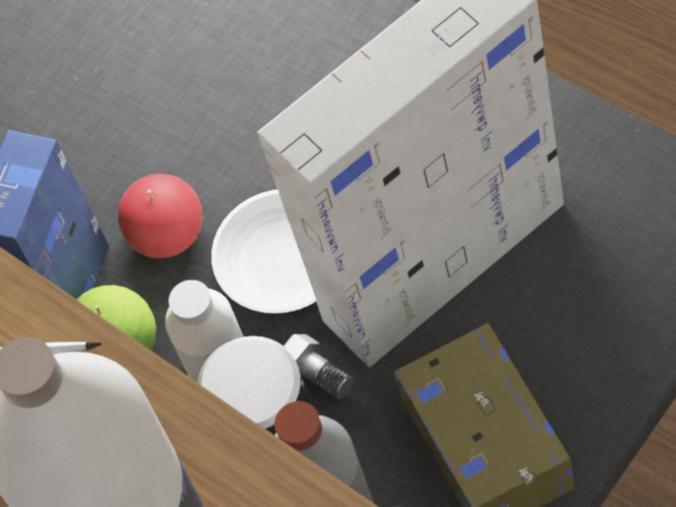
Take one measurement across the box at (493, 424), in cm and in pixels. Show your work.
True span ≈ 8.5 cm
Opposite edges: (434, 458), (535, 401)
Apparent span = √((535 − 434)² + (458 − 401)²) = 116 px
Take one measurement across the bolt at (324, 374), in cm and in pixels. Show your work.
True span ≈ 5.9 cm
Opposite edges: (289, 338), (344, 395)
Apparent span = √((344 − 289)² + (395 − 338)²) = 79 px
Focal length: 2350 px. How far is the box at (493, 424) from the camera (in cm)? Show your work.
Depth = focal length × true span ÷ apparent span = 2350 × 8.5 ÷ 116 = 172.2 cm
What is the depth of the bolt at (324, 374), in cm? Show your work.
Depth = focal length × true span ÷ apparent span = 2350 × 5.9 ÷ 79 = 175.5 cm
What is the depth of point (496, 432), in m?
1.660
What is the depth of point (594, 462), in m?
1.701
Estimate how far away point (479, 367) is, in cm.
168.5
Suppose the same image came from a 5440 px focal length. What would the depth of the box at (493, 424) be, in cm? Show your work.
Depth = focal length × true span ÷ apparent span = 5440 × 8.5 ÷ 116 = 398.6 cm
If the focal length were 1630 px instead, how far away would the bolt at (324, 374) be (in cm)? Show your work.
Depth = focal length × true span ÷ apparent span = 1630 × 5.9 ÷ 79 = 121.7 cm
